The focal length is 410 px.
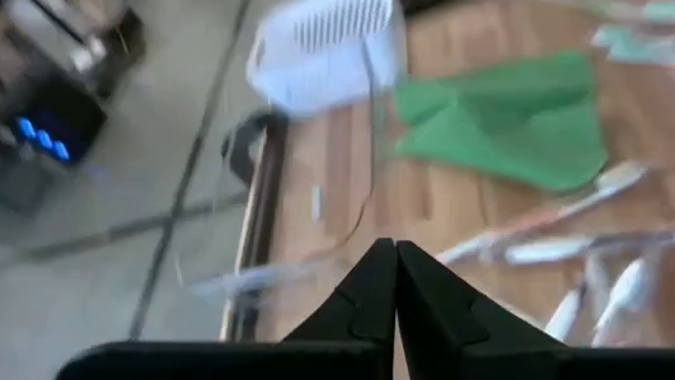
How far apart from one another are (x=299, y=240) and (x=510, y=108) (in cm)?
25.4

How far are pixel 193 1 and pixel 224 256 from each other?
3266mm

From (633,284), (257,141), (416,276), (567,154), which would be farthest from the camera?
(257,141)

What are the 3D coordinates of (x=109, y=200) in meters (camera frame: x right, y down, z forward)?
(-1.450, 0.066, 2.685)

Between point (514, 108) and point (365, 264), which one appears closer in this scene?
point (365, 264)

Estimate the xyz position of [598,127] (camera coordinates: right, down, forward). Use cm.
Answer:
(22.7, -5.4, 34.6)

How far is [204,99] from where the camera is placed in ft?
9.429

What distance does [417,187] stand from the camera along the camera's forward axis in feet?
1.358

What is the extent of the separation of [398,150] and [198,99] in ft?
8.969

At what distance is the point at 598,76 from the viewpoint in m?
0.382

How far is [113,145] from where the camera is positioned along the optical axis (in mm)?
3139

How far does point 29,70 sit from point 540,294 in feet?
12.538

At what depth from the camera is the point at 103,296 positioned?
7.030 ft

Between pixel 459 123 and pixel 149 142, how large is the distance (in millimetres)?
2879

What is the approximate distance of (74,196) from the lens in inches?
116.75

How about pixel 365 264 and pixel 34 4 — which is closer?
pixel 365 264

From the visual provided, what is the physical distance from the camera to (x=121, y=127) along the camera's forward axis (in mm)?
3259

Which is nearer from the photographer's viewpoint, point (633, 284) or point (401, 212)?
point (633, 284)

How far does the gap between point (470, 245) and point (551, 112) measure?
0.151 meters

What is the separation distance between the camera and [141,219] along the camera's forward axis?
2.381 meters

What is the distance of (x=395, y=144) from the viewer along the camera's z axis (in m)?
0.457

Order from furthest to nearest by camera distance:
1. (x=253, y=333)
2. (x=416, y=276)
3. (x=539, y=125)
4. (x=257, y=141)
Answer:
(x=257, y=141), (x=253, y=333), (x=539, y=125), (x=416, y=276)

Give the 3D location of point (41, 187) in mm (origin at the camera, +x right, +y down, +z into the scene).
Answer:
(-2308, -19, 3297)
